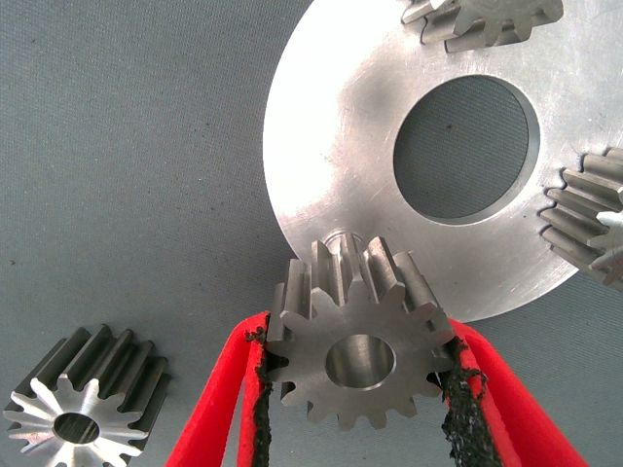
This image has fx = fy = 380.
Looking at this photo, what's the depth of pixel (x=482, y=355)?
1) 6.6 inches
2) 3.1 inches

2)

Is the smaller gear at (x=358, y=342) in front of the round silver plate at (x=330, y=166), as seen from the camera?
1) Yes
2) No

1)

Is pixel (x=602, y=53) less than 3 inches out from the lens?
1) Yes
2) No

2)

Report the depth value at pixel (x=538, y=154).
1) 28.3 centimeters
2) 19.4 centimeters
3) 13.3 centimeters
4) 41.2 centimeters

3)

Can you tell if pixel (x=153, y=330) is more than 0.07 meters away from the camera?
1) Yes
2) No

1)

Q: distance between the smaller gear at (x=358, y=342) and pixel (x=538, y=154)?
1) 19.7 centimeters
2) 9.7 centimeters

2)

